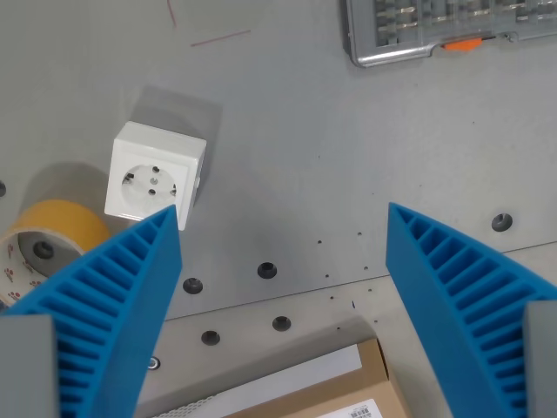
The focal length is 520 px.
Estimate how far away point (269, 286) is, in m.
0.48
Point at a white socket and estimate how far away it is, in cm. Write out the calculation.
Pixel: (155, 165)
Edge pixels: (110, 166), (197, 184)
Apparent span = √((197 − 110)² + (184 − 166)²) = 89 px
Actual span ≈ 6.3 cm
Distance = focal length × actual span ÷ apparent span = 520 × 6.3 ÷ 89 = 36.8 cm
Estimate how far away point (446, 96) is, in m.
0.41
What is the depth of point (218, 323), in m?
0.50
